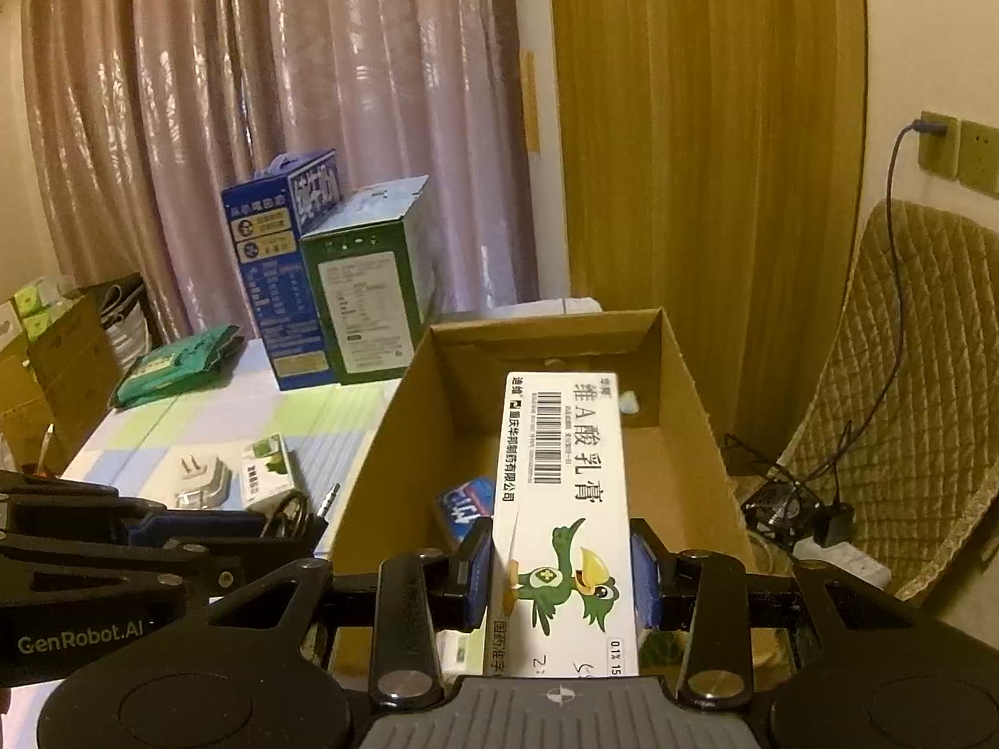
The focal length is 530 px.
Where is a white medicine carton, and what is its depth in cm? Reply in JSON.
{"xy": [559, 619], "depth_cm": 11.6}
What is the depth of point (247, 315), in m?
1.55
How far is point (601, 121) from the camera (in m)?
0.66
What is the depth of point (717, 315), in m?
0.85
